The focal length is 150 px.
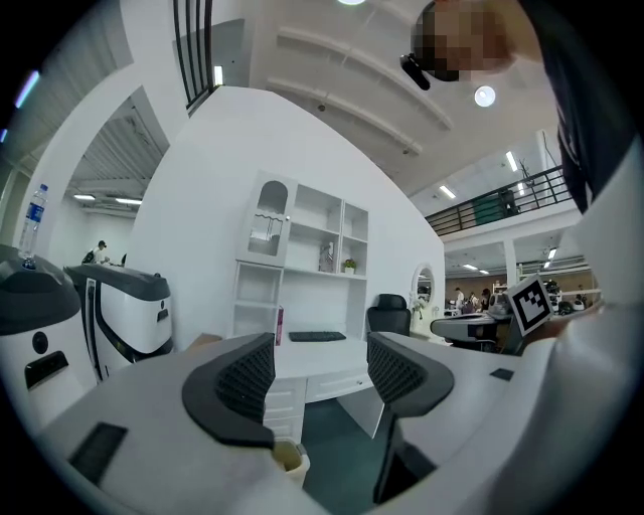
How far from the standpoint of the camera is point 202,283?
1.046m

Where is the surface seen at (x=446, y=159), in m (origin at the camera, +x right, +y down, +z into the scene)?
(4.430, -3.541, 3.989)

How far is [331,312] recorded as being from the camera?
4.609 feet

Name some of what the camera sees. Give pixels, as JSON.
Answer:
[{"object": "bin", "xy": [290, 460]}]

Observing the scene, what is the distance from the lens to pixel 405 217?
2084mm

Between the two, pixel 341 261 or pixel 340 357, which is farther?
pixel 341 261

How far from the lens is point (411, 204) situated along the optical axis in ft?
7.319

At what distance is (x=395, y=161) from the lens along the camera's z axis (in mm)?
5300

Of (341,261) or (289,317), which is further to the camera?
(341,261)

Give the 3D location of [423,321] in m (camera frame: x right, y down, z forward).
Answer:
(1.265, 0.806, 1.634)

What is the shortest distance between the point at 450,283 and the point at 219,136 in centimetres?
925.9

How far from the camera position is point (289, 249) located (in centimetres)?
131.2

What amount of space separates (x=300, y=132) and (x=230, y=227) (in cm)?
149.9

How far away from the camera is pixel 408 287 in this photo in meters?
1.869

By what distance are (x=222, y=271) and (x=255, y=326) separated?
0.527 metres

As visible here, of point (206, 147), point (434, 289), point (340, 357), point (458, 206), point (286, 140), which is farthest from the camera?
point (458, 206)

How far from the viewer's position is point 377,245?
5.740 feet

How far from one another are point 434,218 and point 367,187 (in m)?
4.671
